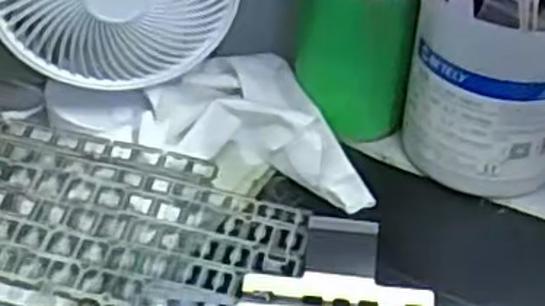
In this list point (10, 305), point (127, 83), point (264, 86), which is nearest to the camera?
point (10, 305)

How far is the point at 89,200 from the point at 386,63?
0.709 ft

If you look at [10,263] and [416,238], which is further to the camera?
[416,238]

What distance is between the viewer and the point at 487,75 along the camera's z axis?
20.54 inches

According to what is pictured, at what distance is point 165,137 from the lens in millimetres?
563

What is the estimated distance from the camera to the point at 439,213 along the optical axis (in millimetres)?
591

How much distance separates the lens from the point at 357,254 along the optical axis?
0.34m

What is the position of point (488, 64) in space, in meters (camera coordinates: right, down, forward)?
(0.132, -0.054, 0.520)

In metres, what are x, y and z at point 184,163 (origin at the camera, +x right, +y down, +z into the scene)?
(-0.055, 0.007, 0.550)

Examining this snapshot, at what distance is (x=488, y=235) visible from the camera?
23.09 inches

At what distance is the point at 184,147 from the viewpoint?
1.863 ft

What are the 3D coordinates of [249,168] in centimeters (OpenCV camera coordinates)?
(-1.5, 1.0, 59.8)

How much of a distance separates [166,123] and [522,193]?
0.791ft

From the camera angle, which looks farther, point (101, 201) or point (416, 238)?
point (416, 238)

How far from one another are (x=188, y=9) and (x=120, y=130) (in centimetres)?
9.2

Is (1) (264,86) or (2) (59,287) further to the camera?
(1) (264,86)

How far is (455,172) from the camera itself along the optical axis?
569 millimetres

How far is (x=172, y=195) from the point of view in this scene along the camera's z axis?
0.54 m

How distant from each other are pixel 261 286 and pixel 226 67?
0.987 ft

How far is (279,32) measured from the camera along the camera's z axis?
2.099ft

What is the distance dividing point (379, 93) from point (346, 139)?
0.04 metres

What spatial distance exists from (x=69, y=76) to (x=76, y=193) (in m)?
0.07

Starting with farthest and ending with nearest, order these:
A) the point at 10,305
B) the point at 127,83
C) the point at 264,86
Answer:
1. the point at 264,86
2. the point at 127,83
3. the point at 10,305
